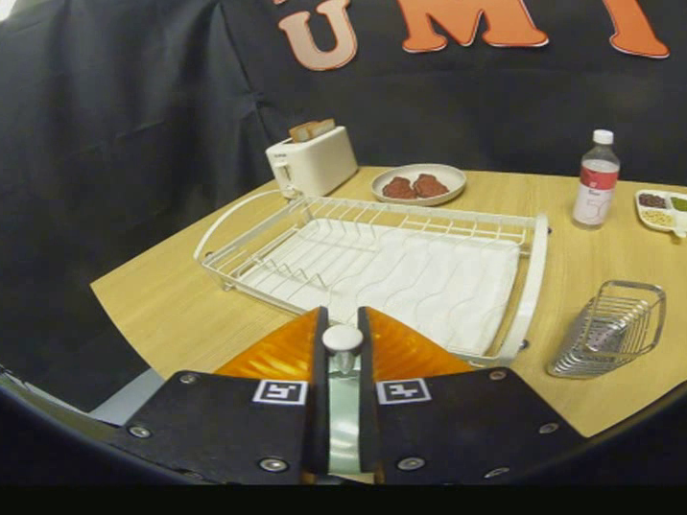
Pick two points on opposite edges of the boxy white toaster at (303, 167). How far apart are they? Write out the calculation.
Actual size: about 19.3 cm
Endpoints: (275, 176), (353, 152)
Size in pixels = sqrt((353 - 275)^2 + (176 - 152)^2) = 82 px
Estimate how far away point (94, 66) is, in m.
0.62
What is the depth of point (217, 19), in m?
0.85
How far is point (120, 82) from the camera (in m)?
0.71
